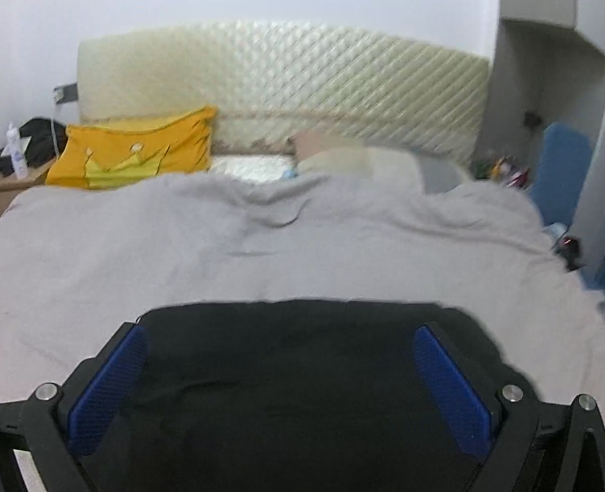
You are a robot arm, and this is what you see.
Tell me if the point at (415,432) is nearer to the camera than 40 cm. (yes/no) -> yes
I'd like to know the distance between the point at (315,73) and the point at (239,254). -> about 74.4 cm
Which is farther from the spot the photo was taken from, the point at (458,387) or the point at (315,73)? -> the point at (315,73)
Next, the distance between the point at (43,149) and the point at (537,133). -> about 218.1 cm
